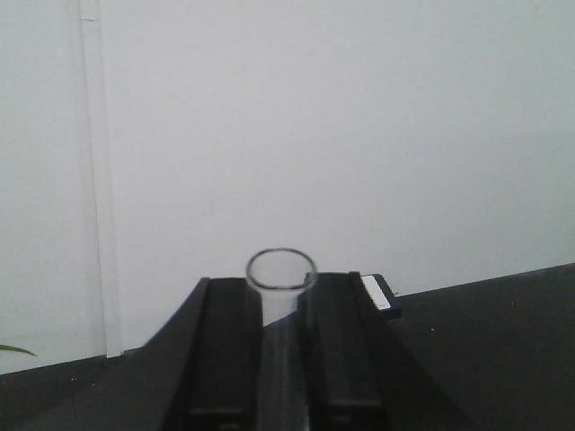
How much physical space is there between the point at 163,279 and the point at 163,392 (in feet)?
2.537

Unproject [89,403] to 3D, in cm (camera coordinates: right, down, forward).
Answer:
(-2.9, 3.2, 6.9)

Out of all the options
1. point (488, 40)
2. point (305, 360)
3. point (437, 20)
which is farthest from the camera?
point (488, 40)

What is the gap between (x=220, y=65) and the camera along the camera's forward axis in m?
0.775

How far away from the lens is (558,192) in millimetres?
1213

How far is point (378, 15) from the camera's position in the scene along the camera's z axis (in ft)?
2.883

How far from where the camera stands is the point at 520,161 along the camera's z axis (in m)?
1.127

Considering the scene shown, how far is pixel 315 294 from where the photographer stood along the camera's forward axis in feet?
0.344

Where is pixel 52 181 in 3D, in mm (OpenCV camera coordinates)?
(-355, -22, 703)

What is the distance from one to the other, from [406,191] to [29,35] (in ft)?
2.534

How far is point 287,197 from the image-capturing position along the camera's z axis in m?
0.881

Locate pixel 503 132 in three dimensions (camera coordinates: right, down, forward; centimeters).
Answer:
(54.5, -15.3, 108.3)

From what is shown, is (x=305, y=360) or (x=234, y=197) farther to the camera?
(x=234, y=197)

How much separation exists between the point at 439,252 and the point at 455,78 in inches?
16.07

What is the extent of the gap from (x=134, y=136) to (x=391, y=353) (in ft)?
2.352

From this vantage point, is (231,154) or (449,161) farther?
(449,161)

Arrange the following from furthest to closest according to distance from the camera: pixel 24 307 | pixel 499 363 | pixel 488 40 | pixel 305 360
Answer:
pixel 488 40
pixel 499 363
pixel 24 307
pixel 305 360

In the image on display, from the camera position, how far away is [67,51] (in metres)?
0.676

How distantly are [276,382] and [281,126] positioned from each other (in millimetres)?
765

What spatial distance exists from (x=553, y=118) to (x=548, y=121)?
0.021 m

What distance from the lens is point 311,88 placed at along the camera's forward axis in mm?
854

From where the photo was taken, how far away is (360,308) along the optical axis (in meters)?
0.099
